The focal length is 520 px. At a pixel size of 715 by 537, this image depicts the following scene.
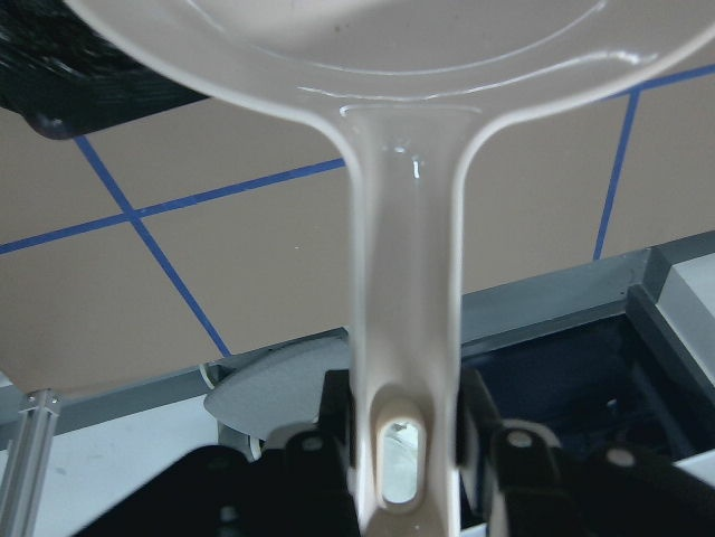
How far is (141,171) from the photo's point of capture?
43.8 cm

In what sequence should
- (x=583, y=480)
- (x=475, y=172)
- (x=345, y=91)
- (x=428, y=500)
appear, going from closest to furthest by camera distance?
(x=583, y=480), (x=428, y=500), (x=345, y=91), (x=475, y=172)

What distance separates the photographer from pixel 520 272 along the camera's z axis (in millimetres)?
644

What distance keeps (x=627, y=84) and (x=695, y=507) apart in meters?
0.118

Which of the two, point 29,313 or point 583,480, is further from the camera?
point 29,313

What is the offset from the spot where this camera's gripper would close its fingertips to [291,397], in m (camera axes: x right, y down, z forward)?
(-0.203, 0.292, 1.165)

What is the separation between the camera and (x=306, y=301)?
0.601 m

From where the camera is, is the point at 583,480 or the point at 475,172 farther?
the point at 475,172

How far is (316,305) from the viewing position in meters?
0.610

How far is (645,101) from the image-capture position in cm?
49.4

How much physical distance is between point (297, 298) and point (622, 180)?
14.93 inches

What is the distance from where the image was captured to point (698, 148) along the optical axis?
55.3 cm

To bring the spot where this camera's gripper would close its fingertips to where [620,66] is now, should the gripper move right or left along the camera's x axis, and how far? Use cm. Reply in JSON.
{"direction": "right", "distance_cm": 6.8}

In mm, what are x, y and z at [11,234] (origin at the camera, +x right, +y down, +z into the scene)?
(-312, -29, 458)

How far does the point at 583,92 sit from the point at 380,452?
0.122 metres

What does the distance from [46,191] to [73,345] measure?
21.1cm

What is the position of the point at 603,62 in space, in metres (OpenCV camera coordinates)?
(0.078, -0.068, 0.172)

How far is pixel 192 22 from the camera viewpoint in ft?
0.588

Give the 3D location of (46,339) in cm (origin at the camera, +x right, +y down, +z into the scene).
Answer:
(-34.3, 7.8, 55.9)

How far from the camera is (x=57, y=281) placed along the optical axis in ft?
1.653

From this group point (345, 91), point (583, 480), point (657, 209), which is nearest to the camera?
point (583, 480)

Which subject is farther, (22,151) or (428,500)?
(22,151)

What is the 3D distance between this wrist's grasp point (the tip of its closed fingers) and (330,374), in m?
0.026

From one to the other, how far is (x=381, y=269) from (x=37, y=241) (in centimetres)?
43.7

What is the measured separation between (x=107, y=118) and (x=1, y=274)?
284 millimetres

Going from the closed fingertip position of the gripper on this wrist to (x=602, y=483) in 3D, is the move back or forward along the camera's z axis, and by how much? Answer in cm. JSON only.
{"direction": "back", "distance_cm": 5.8}

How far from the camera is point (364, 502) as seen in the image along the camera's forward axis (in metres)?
0.151
